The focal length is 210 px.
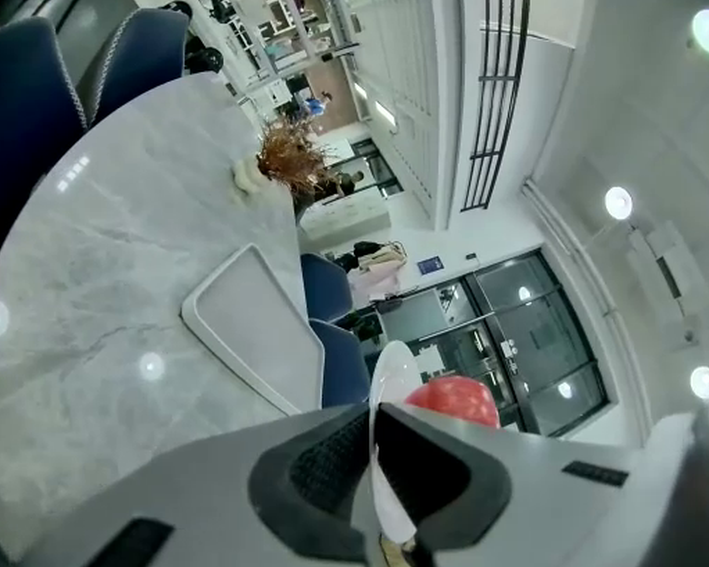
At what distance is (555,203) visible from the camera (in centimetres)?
333.6

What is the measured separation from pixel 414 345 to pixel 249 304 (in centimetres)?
352.6

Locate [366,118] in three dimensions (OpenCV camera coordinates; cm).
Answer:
(29.1, -498.6, 552.1)

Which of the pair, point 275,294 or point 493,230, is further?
point 493,230

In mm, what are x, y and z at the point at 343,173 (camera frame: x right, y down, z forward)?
(-224, -2035, 3715)

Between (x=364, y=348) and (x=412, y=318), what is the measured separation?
3.558ft

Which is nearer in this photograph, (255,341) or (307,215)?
(255,341)

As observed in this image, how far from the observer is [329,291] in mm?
1044

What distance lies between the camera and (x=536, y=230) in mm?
3437

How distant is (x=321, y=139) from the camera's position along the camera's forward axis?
5.872m

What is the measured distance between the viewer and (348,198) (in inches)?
172.21

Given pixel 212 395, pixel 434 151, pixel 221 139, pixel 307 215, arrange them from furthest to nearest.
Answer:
1. pixel 307 215
2. pixel 434 151
3. pixel 221 139
4. pixel 212 395

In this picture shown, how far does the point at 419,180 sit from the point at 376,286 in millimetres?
2723

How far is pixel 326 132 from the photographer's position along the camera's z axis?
592.7cm

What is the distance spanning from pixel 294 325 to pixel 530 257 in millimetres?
4929

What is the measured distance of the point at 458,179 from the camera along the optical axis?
2.954m

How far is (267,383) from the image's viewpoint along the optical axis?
0.364 meters
